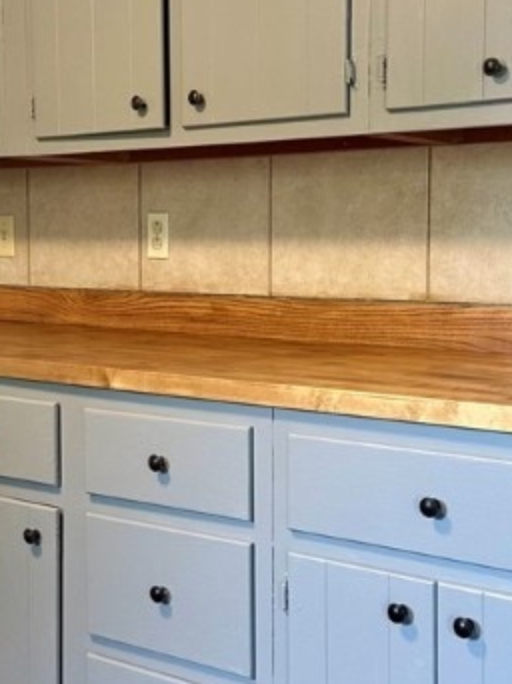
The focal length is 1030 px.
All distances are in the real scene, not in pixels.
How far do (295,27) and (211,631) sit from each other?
1084 millimetres

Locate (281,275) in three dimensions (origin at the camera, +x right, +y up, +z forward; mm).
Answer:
(56, 150, 2290)

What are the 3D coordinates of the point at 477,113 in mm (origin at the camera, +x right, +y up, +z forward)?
(370, 384, 1709)

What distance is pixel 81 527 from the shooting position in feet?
6.30

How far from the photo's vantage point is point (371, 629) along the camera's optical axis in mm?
1565

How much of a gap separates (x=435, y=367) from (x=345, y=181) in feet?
1.88

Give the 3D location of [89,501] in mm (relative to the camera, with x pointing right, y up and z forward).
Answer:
(-304, -288, 1903)

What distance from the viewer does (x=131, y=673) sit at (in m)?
1.87

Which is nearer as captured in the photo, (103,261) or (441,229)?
(441,229)

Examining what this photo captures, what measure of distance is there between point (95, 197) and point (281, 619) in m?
1.33

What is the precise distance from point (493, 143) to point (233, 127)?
506 millimetres

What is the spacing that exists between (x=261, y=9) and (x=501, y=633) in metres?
1.19

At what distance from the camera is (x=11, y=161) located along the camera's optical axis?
2.54 metres

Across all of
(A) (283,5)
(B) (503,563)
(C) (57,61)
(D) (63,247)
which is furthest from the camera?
(D) (63,247)

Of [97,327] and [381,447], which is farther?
[97,327]

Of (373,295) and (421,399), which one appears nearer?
(421,399)

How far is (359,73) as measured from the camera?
1.82 metres

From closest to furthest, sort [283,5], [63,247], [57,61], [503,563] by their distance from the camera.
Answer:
[503,563], [283,5], [57,61], [63,247]

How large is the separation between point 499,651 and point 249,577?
0.43 m

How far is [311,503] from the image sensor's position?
1.61 meters

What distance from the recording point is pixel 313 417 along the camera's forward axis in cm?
159

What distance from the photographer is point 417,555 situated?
1.51m

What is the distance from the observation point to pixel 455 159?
79.9 inches
